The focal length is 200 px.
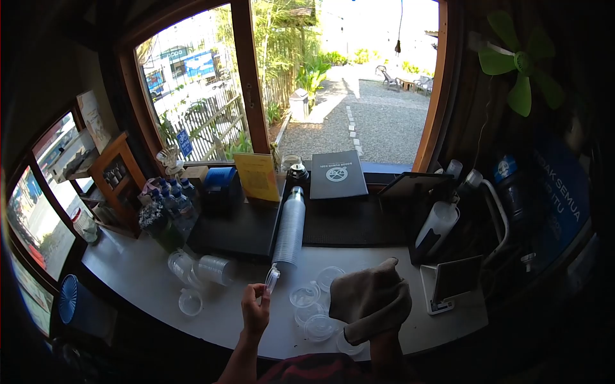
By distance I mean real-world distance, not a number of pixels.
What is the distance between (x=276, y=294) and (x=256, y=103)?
2.367ft

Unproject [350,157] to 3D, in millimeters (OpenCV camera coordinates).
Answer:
(221, -145, 958)

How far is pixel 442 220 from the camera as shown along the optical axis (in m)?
0.502

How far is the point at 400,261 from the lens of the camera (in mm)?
643

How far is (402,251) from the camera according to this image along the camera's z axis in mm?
674

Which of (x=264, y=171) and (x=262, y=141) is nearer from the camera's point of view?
(x=264, y=171)

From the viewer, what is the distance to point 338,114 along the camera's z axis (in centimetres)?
437.7

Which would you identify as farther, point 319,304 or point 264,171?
point 264,171

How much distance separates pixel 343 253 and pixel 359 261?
0.074m

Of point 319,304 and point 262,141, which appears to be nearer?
point 319,304

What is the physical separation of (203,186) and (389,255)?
2.550ft

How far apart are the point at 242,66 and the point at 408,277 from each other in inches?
40.03

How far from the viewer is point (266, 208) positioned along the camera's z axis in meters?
0.753

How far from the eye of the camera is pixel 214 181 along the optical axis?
72.3 cm

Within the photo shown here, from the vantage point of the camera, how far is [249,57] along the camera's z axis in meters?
0.602

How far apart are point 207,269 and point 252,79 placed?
70.8 centimetres

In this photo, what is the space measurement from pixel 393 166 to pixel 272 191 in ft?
2.340

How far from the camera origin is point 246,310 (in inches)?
15.03

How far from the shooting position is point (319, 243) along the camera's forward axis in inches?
29.15

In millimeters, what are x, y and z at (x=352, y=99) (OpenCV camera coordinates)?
(1377, -2585, 5287)

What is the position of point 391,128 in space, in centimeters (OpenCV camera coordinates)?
(184.8, -124.4, 382.9)
